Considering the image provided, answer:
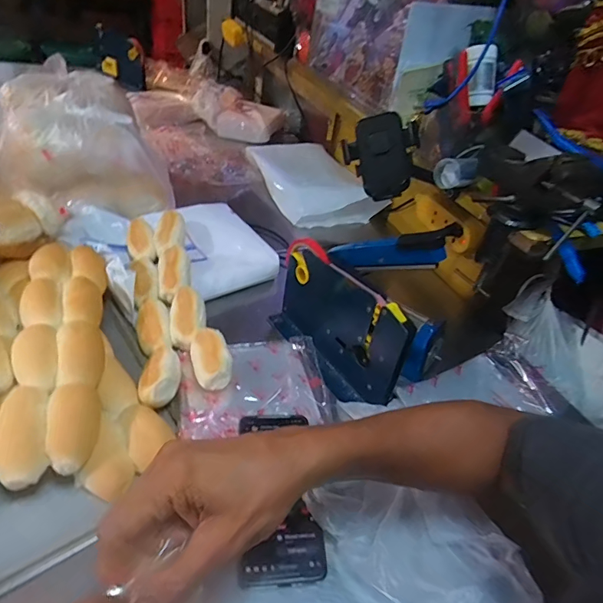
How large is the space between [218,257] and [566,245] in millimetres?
480

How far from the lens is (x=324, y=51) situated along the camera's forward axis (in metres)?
0.99

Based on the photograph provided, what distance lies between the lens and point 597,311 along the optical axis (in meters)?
0.72

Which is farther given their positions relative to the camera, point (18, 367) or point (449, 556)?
point (18, 367)

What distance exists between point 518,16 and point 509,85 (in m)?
0.16

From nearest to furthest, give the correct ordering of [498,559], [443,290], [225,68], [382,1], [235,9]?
[498,559]
[443,290]
[382,1]
[235,9]
[225,68]

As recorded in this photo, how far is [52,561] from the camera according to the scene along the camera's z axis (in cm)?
37.3

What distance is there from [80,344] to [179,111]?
921 mm

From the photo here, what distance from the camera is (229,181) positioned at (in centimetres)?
96.1

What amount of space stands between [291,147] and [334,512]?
0.87m

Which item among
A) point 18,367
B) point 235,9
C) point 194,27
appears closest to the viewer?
point 18,367

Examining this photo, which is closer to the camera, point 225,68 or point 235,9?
point 235,9

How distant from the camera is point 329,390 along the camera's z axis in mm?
551

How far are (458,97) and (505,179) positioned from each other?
136 millimetres

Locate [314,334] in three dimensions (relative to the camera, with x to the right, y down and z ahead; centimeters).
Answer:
(1.9, 4.7, 62.3)

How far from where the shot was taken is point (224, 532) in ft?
0.81

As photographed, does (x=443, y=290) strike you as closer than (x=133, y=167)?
No

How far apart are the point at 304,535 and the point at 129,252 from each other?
1.538 feet

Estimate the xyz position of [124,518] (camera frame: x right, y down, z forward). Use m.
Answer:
(-0.100, 0.123, 0.246)

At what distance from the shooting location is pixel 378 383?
0.54 metres

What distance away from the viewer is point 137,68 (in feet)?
4.34

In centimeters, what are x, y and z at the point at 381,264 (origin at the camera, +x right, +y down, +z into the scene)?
(10.4, -4.8, 56.4)

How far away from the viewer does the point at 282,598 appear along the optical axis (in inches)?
14.46
